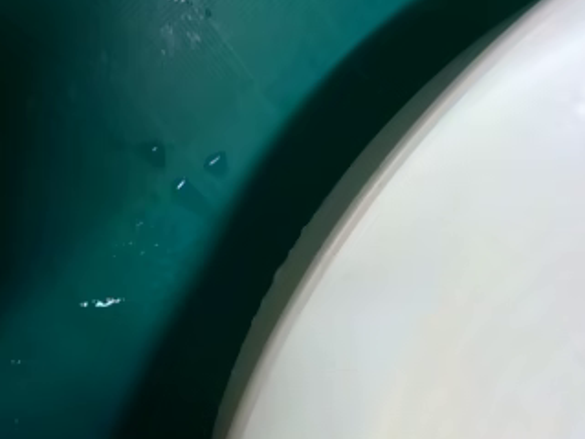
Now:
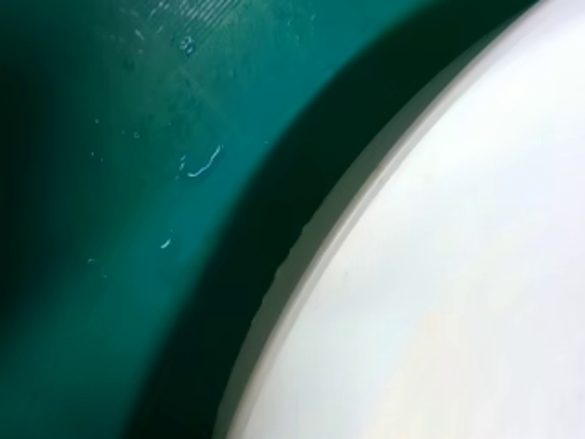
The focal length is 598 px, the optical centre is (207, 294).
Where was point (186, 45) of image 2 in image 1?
moved
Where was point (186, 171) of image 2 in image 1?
moved
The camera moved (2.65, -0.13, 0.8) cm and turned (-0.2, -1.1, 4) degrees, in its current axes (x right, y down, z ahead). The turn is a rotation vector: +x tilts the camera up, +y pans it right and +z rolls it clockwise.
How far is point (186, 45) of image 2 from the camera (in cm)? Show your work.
In image 1: it moved, so can't triangulate
Depth ≈ 7.5 cm
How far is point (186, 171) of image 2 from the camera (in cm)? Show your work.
In image 1: it moved, so can't triangulate
Depth ≈ 7.6 cm
